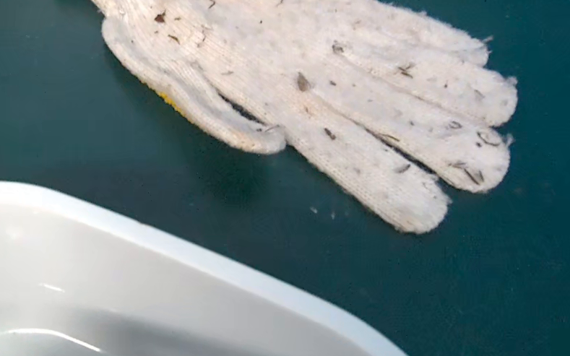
Question: Camera-wise, point [19, 167] or point [436, 201], which is closer?
(1) point [19, 167]
(2) point [436, 201]
Answer: (1)

Question: Checking: how far is point [278, 11] from my camera right now?
(1) 267 millimeters
(2) 496 millimeters
Answer: (1)

Question: depth of point [274, 353]
(1) 218 millimeters
(2) 130 millimeters
Answer: (2)

Question: Which is farther out, point [144, 289] or point [515, 34]?
(1) point [515, 34]
(2) point [144, 289]
Answer: (1)

Question: How far is point [265, 133] located from point [144, 289]?
(1) 95 millimeters
(2) 189 millimeters
(3) 134 millimeters
Answer: (1)

Question: Say how far point [274, 353] is from point [515, 34].
(1) 240 millimeters
(2) 150 millimeters
(3) 386 millimeters
Answer: (1)

Question: What is the distance between the camera and point [265, 133]?
(1) 685 millimeters
(2) 1247 millimeters
(3) 376 millimeters
(4) 207 millimeters
Answer: (4)

